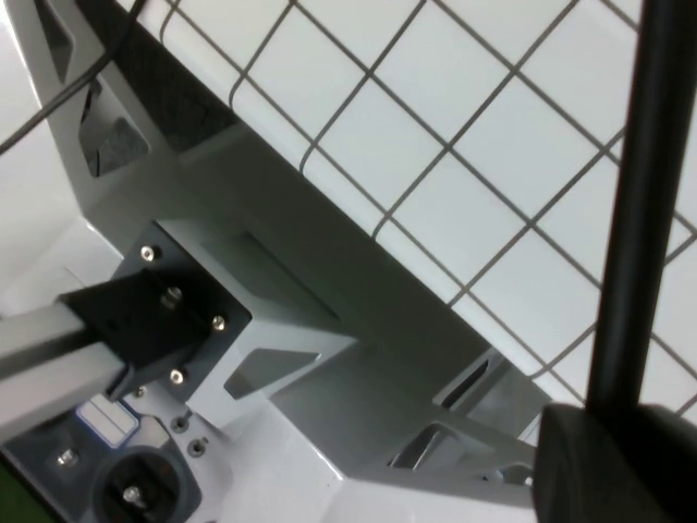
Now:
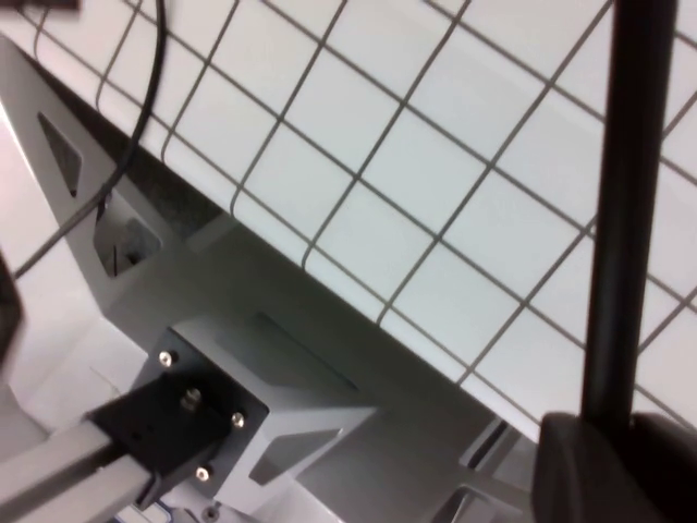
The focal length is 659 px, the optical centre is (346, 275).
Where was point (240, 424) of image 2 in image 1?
[220, 328]
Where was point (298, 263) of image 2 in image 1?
[297, 165]
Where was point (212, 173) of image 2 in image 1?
[212, 57]
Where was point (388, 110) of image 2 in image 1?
[412, 2]
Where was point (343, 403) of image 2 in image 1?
[325, 328]
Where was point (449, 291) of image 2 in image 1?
[453, 205]
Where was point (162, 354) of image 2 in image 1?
[144, 249]
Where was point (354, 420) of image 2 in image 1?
[334, 347]
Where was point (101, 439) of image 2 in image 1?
[74, 323]
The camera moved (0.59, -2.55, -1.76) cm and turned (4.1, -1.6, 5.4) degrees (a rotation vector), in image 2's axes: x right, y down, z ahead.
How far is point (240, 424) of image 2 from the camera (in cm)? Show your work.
Same point in image 1: (220, 328)
Lens distortion: small
Without the rotation = (220, 328) rotated by (-4.1, 1.6, -5.4) degrees = (246, 386)
Shift in y = 386 - 424 = -38 px
Pixels from centre = 386 - 275 = 111 px
Depth = (focal length * move down - pixels from centre * move ahead) / shift = (659 * (-2.55) - 111 * (-1.76)) / (-38) = (-1680.45 - (-195.36)) / (-38) = -1485.09 / (-38) = 39.1 cm
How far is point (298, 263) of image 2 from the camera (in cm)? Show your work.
Same point in image 1: (297, 165)
Lens distortion: small
Without the rotation = (297, 165) rotated by (-4.1, 1.6, -5.4) degrees = (308, 217)
Shift in y = 217 - 263 = -46 px
Pixels from centre = 217 - 275 = -58 px
Depth = (focal length * move down - pixels from centre * move ahead) / shift = (659 * (-2.55) - (-58) * (-1.76)) / (-46) = (-1680.45 - 102.08) / (-46) = -1782.53 / (-46) = 38.8 cm
